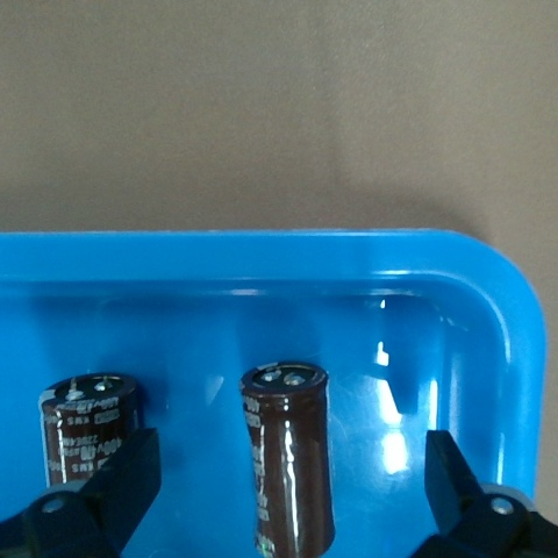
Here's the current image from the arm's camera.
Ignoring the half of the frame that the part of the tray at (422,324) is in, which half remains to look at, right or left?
Left
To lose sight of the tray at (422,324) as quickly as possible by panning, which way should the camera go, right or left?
Left
